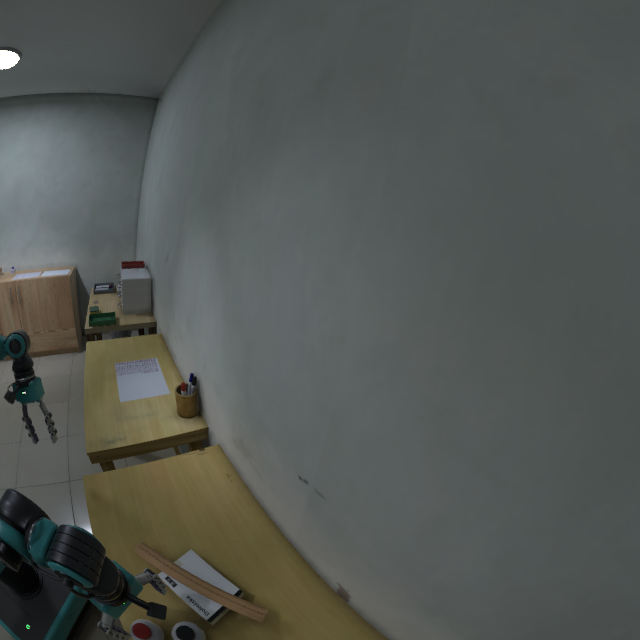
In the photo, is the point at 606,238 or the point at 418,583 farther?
the point at 418,583

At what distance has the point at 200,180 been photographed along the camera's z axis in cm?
76.5

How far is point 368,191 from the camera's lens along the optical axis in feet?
1.01

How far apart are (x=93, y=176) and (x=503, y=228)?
324.4cm

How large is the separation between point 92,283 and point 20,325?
93.1 centimetres

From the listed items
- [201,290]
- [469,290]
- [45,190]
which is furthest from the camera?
[45,190]

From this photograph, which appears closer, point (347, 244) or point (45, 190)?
point (347, 244)

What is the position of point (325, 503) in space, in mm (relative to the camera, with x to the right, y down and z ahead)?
(10, 318, 427)

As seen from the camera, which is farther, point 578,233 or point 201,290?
point 201,290

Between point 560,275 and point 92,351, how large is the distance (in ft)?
5.27

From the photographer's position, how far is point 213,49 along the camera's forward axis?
2.462 feet

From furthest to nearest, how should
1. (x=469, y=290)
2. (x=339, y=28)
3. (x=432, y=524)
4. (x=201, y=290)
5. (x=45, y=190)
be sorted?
(x=45, y=190)
(x=201, y=290)
(x=339, y=28)
(x=432, y=524)
(x=469, y=290)

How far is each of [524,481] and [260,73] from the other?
0.83m

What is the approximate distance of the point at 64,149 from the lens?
5.303 feet

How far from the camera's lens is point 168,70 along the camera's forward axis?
1444 millimetres

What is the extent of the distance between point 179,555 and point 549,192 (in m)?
0.86

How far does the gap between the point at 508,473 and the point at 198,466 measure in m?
0.80

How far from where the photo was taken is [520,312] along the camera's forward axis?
199 mm

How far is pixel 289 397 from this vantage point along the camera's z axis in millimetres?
473

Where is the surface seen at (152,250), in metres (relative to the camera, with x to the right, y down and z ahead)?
(-1.053, -0.437, 1.559)

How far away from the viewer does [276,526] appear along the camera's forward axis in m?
0.59

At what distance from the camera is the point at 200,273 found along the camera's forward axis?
78.1 centimetres

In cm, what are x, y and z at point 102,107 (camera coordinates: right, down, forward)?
(-213.3, -208.3, 167.4)
